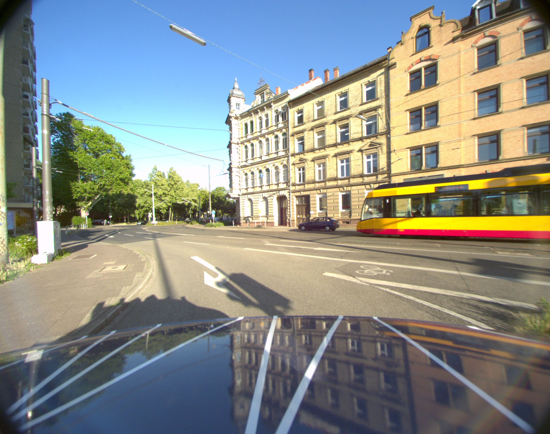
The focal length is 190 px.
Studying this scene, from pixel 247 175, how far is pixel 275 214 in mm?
7954

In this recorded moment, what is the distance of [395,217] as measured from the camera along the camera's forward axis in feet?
36.6

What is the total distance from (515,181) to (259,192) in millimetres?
22950

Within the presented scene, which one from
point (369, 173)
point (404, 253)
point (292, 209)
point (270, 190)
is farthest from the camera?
point (270, 190)

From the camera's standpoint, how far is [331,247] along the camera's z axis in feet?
30.7

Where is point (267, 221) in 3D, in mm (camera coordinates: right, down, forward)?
(-1054, 691, 26726)

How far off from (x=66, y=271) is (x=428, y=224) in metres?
15.2

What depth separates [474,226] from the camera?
9.12 metres

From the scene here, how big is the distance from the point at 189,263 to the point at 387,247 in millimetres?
8594

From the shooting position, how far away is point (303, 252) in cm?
841

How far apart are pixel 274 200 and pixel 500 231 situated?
67.3 ft

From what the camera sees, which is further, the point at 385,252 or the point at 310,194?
the point at 310,194

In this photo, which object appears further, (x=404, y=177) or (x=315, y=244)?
(x=404, y=177)

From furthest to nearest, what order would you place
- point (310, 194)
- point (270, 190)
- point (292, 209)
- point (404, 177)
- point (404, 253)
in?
point (270, 190) > point (292, 209) > point (310, 194) > point (404, 177) > point (404, 253)

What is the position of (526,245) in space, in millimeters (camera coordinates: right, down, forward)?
(11249, 1269, 8577)

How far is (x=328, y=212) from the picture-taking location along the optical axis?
21.7 m

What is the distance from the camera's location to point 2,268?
533 cm

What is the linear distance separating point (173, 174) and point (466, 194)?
64.6m

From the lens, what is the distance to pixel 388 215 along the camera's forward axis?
11548 millimetres

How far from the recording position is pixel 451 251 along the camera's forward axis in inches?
304

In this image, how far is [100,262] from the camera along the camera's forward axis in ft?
24.3

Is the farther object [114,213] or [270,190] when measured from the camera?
[114,213]

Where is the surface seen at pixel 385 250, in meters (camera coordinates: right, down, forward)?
(4.75, 1.43, 8.27)
